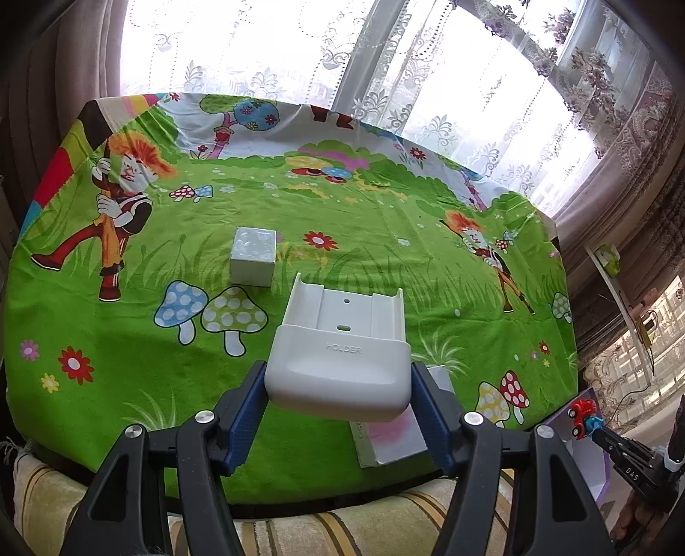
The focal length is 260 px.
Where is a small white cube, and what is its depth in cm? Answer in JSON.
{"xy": [253, 253], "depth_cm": 21.9}
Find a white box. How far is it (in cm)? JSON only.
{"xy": [381, 442], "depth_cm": 15.8}
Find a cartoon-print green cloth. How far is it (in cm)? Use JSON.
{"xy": [127, 319], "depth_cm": 17.5}
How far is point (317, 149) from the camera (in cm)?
47.2
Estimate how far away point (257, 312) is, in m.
0.226
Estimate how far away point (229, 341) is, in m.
0.201
